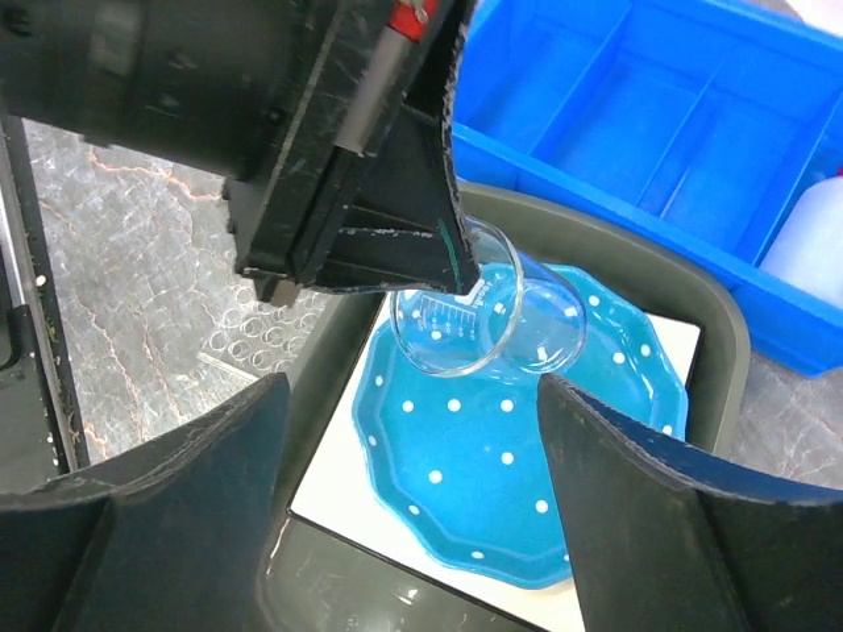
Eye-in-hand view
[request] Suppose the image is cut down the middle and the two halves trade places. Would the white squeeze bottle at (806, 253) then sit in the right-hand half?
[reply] no
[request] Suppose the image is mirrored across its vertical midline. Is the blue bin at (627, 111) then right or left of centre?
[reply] left
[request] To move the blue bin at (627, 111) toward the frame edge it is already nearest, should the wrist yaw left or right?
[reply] left
